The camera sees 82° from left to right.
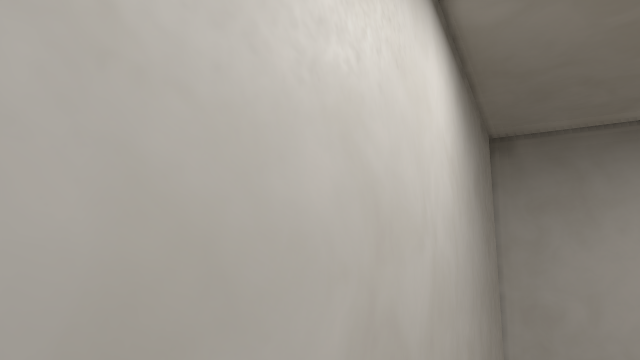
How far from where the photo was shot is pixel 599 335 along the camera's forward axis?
2799mm

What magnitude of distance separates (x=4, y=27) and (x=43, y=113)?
2.39 inches

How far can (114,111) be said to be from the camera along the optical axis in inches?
12.47

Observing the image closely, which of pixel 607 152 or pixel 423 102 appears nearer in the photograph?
pixel 423 102

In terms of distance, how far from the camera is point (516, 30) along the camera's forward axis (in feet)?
6.290

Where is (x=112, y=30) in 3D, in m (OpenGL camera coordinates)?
(-0.182, 0.131, -0.321)

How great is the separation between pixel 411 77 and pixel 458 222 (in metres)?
0.833

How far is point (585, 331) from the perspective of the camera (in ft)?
9.338

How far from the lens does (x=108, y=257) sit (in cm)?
30.2

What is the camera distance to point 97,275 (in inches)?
11.56

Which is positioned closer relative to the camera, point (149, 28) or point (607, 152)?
point (149, 28)

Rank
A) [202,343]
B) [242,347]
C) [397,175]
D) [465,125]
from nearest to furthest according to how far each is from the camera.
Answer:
1. [202,343]
2. [242,347]
3. [397,175]
4. [465,125]

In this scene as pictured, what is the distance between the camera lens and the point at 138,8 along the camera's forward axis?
13.59 inches

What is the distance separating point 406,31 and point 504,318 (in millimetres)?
2877

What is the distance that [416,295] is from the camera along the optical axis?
3.430 feet

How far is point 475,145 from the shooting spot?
99.86 inches

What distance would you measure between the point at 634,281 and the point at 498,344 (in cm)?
112.7

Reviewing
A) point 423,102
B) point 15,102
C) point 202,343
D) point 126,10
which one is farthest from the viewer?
point 423,102

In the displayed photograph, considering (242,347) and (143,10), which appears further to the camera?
(242,347)

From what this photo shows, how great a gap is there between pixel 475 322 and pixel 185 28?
2.023 metres

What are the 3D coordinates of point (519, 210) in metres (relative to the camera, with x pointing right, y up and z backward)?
(1.773, -0.271, -3.250)

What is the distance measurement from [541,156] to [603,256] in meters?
0.931

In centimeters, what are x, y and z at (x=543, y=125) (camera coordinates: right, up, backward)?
(191.9, 46.8, -314.1)
